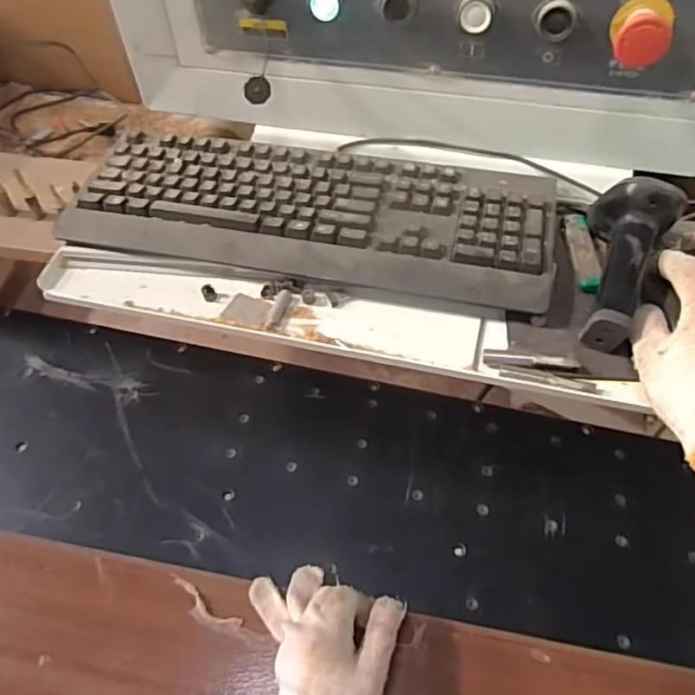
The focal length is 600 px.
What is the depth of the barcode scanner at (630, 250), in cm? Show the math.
Edge pixels: (656, 178), (581, 343)
True span ≈ 14.8 cm
Apparent span = √((656 - 581)² + (343 - 178)²) = 181 px
Distance = focal length · true span / apparent span = 600 · 14.8 / 181 = 49.1 cm
